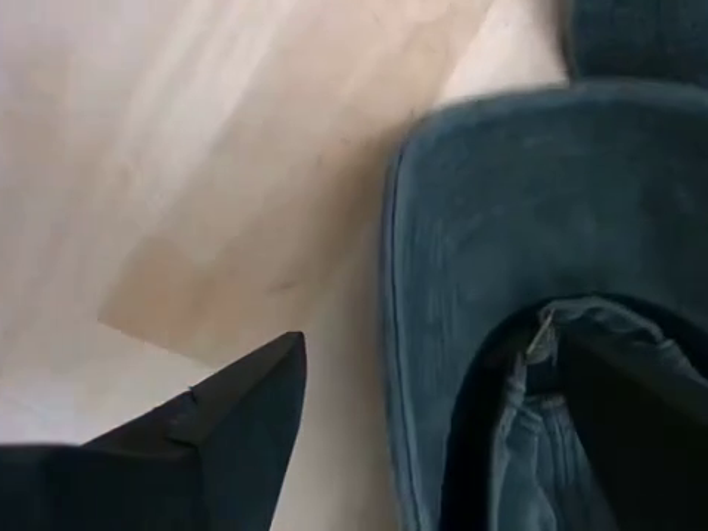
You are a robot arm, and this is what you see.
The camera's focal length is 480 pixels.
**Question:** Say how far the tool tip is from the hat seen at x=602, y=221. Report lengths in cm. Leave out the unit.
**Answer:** 9.4

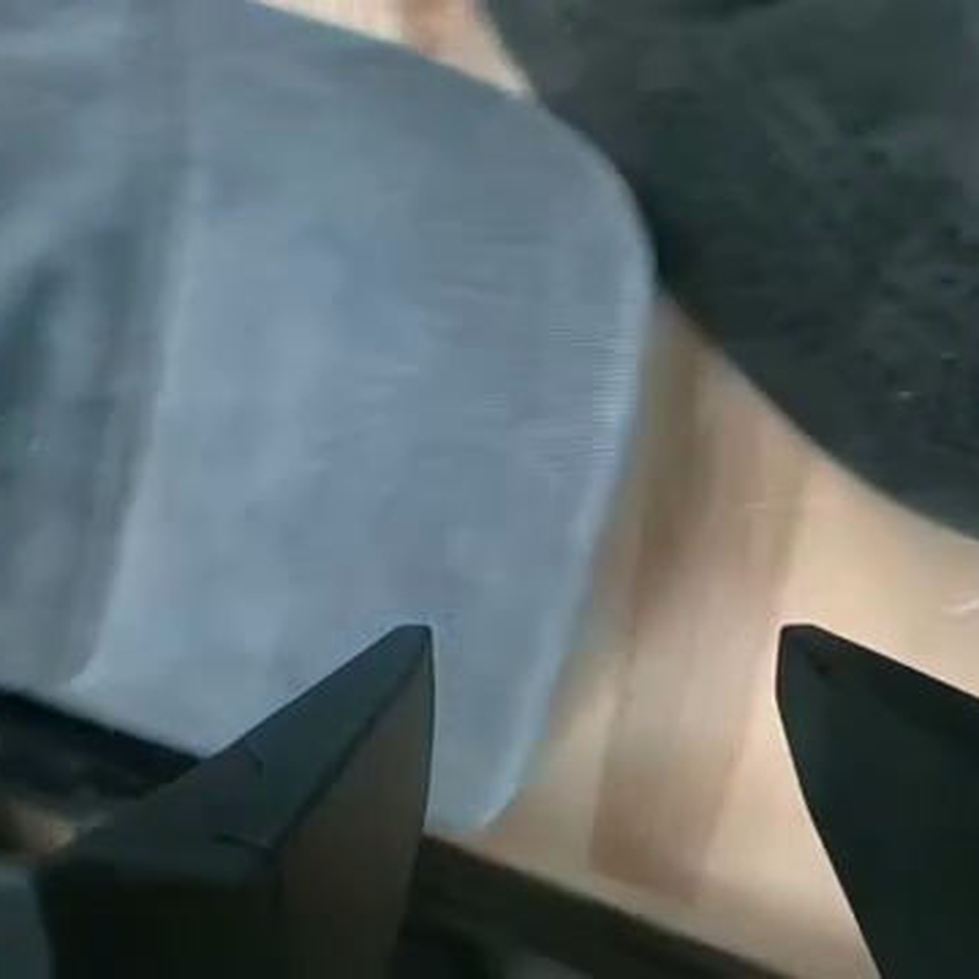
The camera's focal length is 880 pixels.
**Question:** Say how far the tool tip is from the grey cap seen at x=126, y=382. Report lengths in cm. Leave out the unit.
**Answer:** 7.6

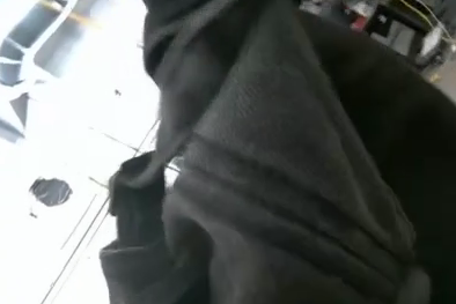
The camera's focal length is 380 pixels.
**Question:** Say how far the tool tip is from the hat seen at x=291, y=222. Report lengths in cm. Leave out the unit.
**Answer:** 3.4

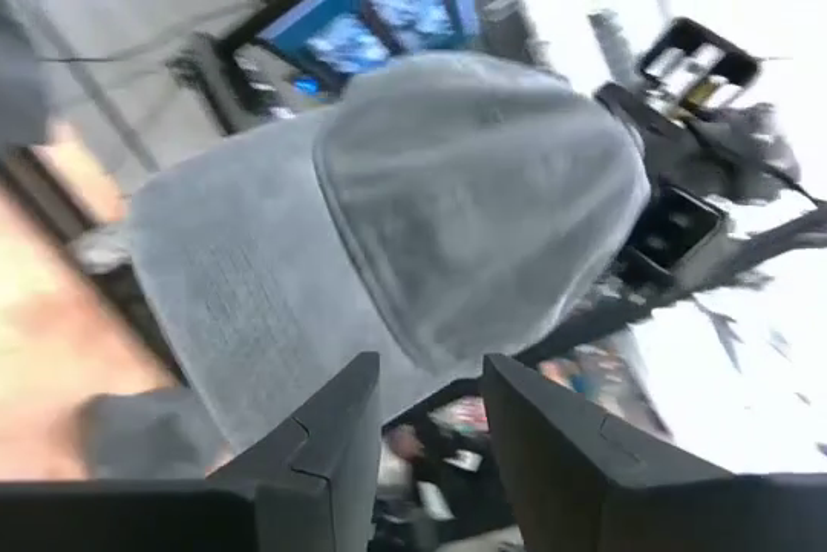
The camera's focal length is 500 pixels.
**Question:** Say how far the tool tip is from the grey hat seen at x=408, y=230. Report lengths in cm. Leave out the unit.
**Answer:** 7.9

